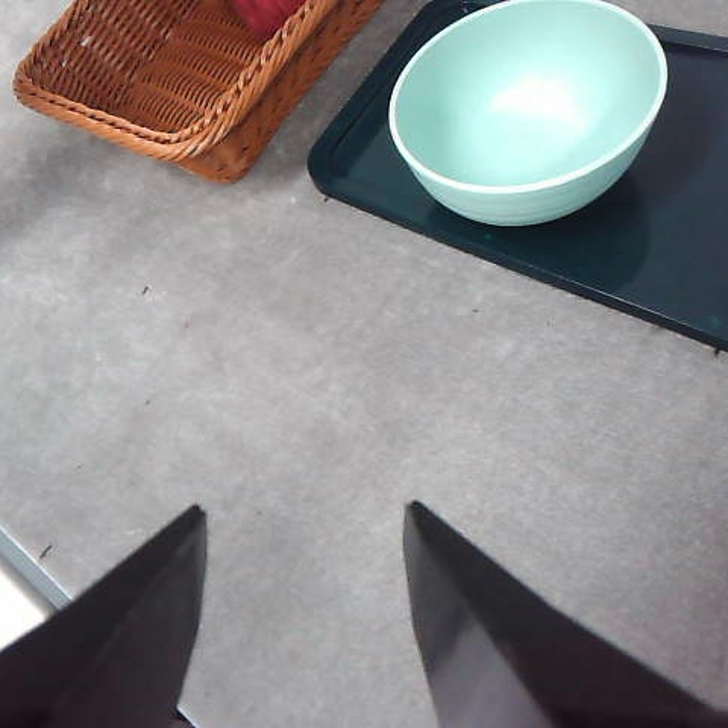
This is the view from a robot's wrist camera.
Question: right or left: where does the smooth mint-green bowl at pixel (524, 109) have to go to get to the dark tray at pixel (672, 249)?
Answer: right

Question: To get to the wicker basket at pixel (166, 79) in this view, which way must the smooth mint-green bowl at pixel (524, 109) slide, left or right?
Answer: left

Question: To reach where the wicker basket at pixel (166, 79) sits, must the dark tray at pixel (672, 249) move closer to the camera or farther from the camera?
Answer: farther

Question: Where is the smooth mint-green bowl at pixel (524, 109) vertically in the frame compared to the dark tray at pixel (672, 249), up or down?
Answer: up

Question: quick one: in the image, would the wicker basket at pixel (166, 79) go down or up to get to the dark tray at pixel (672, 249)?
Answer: down

